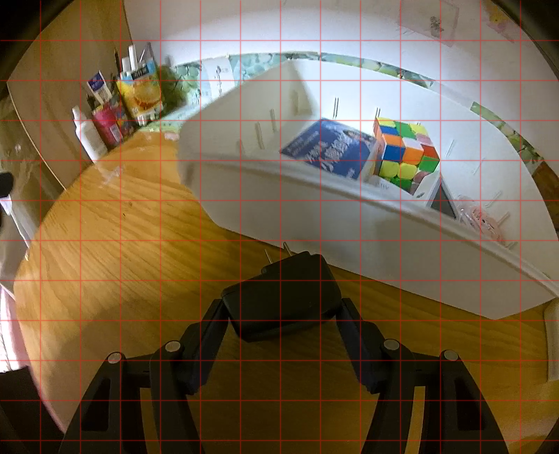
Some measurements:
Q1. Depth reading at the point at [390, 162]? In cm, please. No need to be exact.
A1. 16 cm

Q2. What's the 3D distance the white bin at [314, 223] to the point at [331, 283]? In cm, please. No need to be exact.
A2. 3 cm

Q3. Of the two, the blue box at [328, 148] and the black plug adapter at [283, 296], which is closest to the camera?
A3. the black plug adapter

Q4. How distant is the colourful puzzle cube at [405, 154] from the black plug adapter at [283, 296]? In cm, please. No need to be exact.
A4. 15 cm

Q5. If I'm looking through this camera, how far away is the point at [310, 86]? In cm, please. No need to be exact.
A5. 23 cm

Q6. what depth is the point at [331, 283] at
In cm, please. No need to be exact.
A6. 10 cm

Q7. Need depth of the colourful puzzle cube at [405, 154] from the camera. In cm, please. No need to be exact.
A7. 15 cm

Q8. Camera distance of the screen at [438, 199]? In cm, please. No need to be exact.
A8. 13 cm

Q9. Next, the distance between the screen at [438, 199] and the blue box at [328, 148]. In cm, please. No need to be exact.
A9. 9 cm

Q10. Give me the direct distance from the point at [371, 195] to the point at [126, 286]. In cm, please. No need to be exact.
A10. 19 cm

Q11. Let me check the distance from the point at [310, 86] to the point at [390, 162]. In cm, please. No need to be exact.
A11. 18 cm

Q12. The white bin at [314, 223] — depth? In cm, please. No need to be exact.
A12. 11 cm

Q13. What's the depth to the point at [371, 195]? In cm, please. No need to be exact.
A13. 8 cm

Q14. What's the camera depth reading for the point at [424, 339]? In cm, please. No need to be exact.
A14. 12 cm

